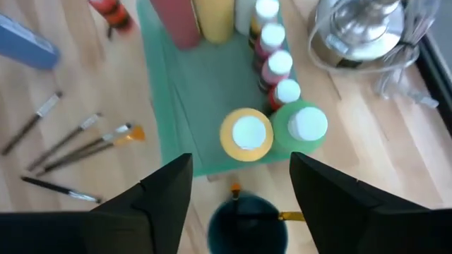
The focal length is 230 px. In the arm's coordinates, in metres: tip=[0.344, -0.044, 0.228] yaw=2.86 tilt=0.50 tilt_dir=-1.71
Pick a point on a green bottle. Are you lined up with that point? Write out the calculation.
Green bottle: pixel (299, 120)
Where the gripper would land: (245, 160)
Gap right in the picture ≈ 0.043 m
Gap up in the picture ≈ 0.032 m
Picture right, in the arm's axes = (cos(yaw), sin(yaw)) = (cos(2.86), sin(2.86)) = (-0.961, 0.278)
Picture up, in the arm's axes = (-sin(yaw), cos(yaw)) = (-0.278, -0.961)
Move = gap right × picture right + gap up × picture up = 0.043 × (-0.961, 0.278) + 0.032 × (-0.278, -0.961) = (-0.050, -0.019) m
Target = tip + move = (0.344, -0.044) + (-0.050, -0.019) = (0.294, -0.063) m
Length of the move = √((-0.050)² + (-0.019)²) = 0.053 m
Lined up (within 0.02 m)? 0.053 ≥ 0.02, so no
